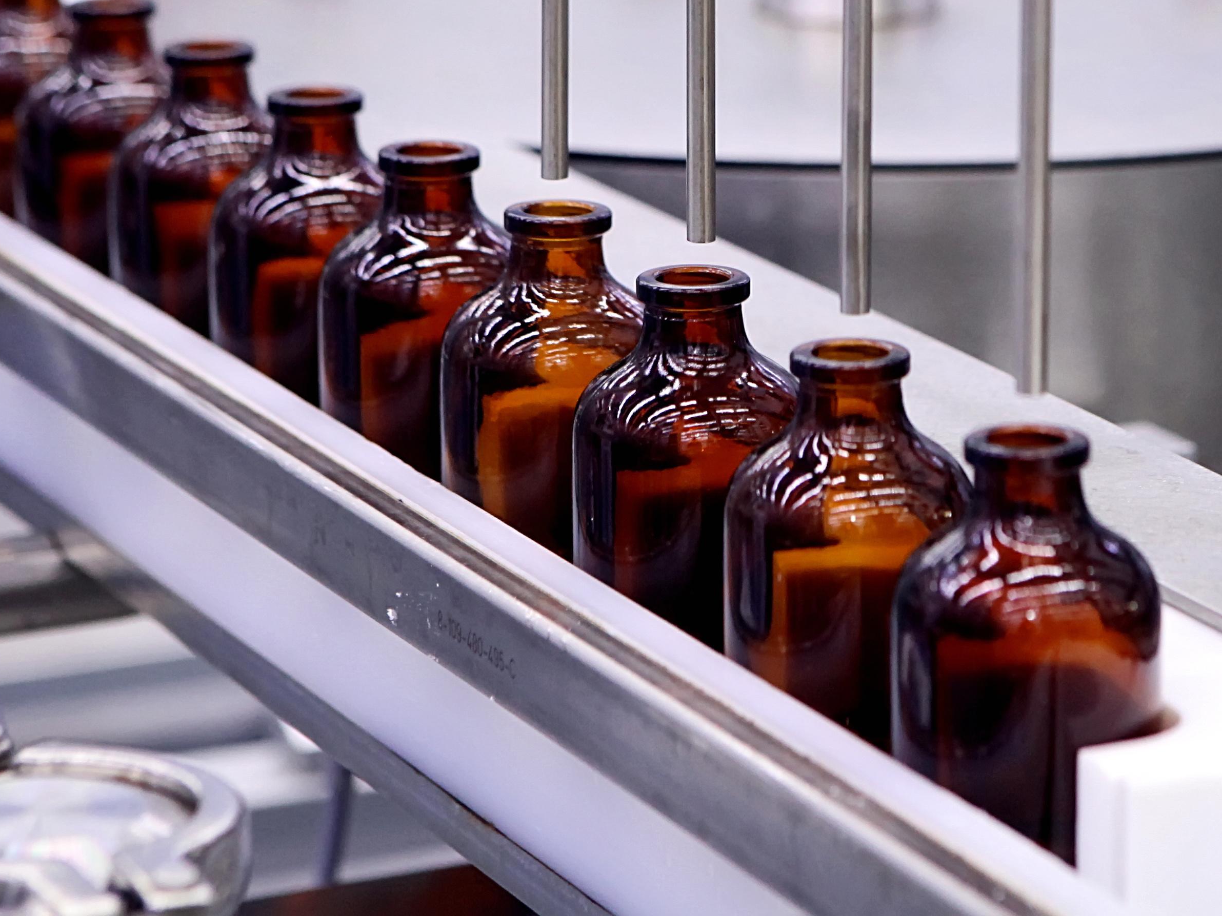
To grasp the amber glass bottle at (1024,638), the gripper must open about 0.043 metres.
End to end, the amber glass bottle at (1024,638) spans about 0.065 metres.
